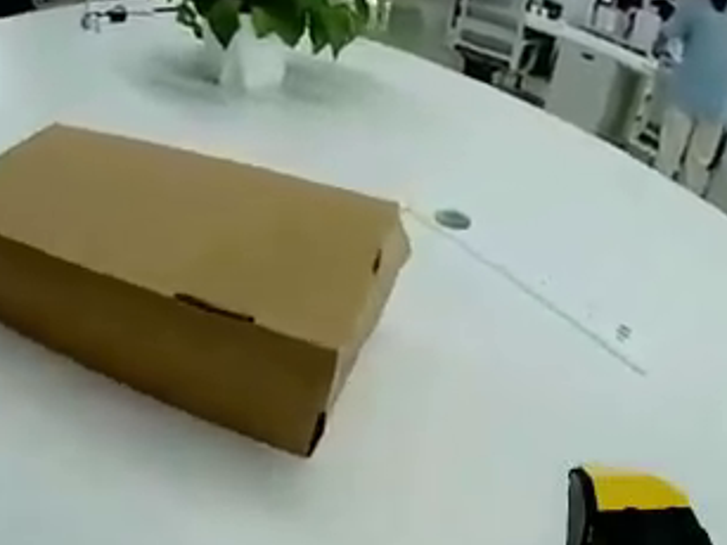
Between point (695, 157) and point (661, 536), the lens is nearest to point (661, 536).
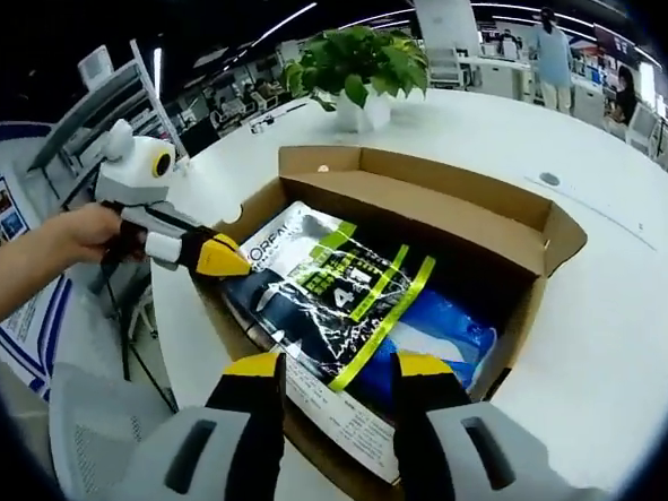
Between point (427, 269) and the white pot located at (365, 117), the lens is nearest to point (427, 269).
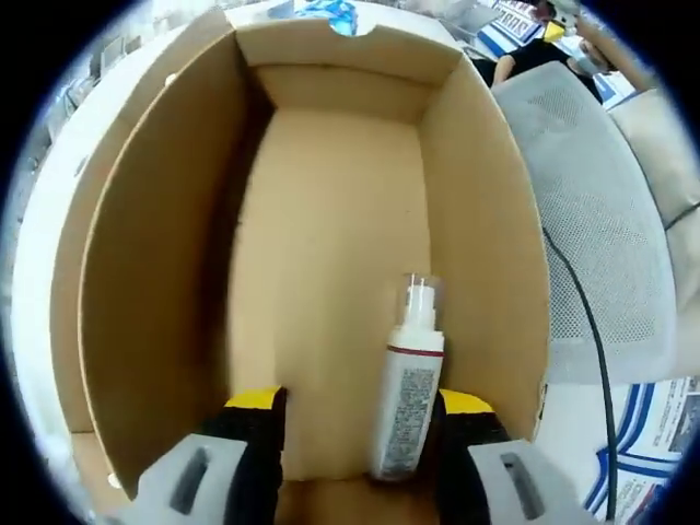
Between point (382, 342) and the white spray bottle located at (410, 377), the lens is nearest to the white spray bottle located at (410, 377).
